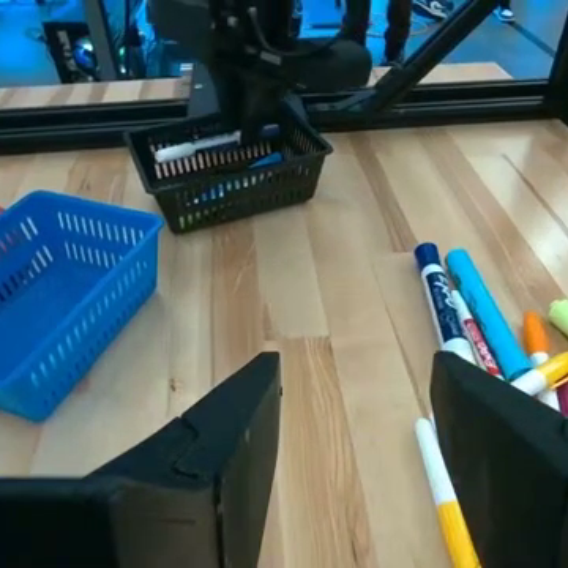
- the blue tray at <2, 322> ahead of fingertips along the gripper's pointing direction (cm): 22.2
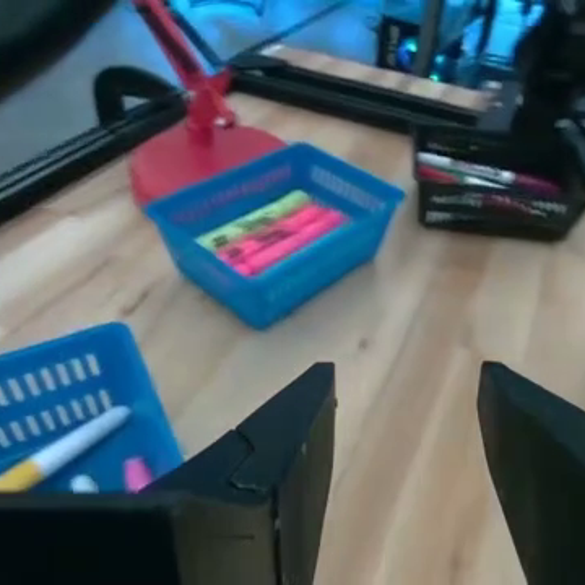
- the pink marker at <137, 472> ahead of fingertips along the gripper's pointing direction (cm): 11.2
